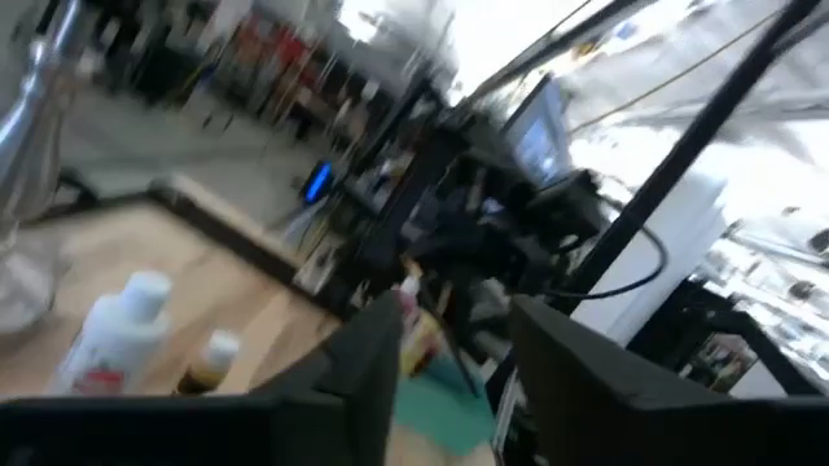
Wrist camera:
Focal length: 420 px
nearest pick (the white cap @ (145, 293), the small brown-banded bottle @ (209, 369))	white cap
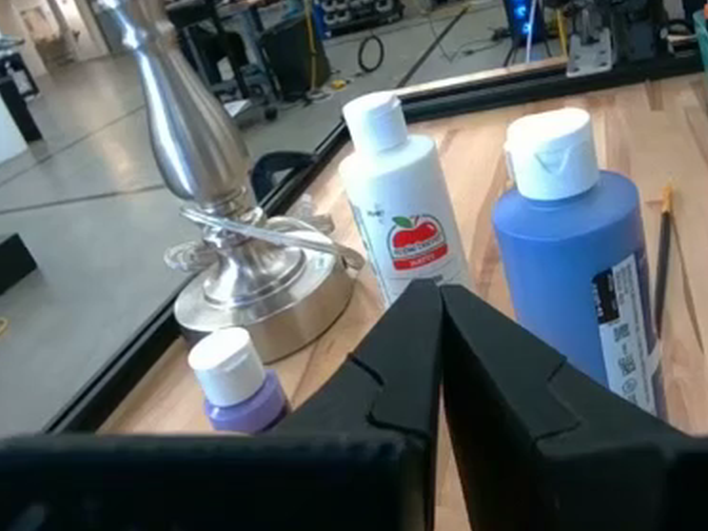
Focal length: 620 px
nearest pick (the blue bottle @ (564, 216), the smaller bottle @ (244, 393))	blue bottle
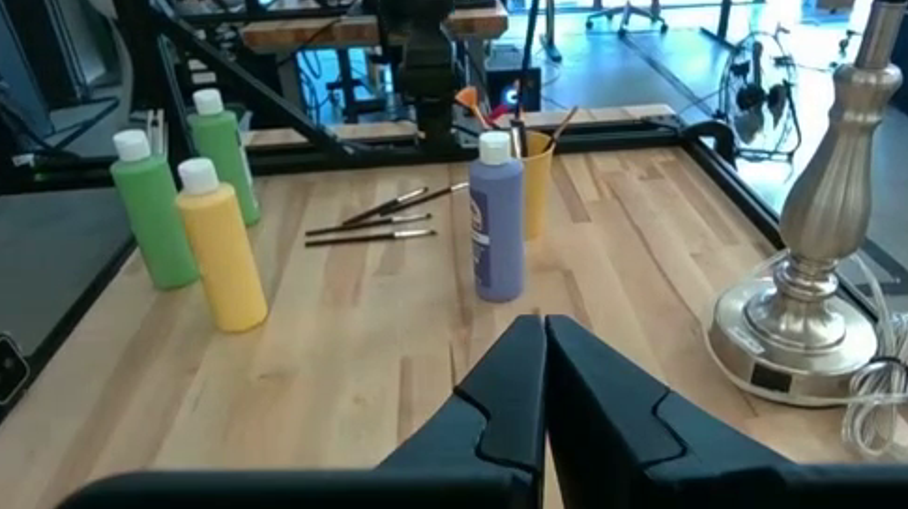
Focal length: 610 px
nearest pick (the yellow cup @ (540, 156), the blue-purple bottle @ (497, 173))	blue-purple bottle
